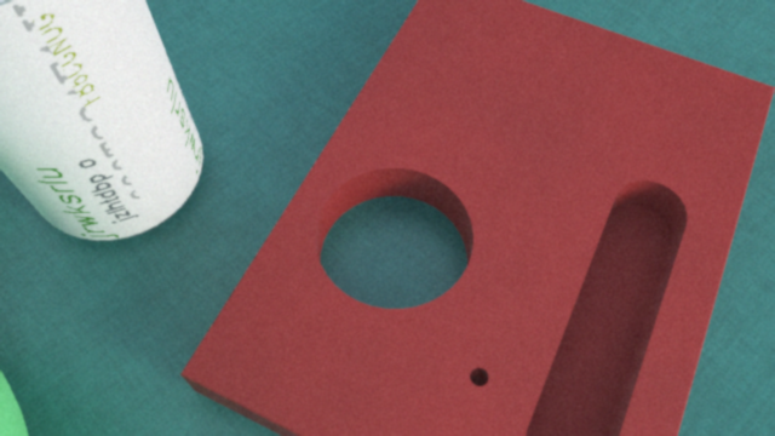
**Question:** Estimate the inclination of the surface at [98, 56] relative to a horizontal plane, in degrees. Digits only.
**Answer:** 90

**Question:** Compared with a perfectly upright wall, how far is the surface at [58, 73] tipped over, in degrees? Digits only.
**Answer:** 0

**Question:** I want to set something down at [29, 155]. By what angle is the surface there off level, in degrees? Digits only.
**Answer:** 90

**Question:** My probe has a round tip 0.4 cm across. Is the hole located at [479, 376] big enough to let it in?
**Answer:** Yes

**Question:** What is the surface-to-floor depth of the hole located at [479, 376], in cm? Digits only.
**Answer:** 0.9

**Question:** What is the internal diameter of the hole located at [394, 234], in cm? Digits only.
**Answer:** 5.5

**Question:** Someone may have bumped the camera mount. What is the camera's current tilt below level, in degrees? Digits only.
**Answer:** 61

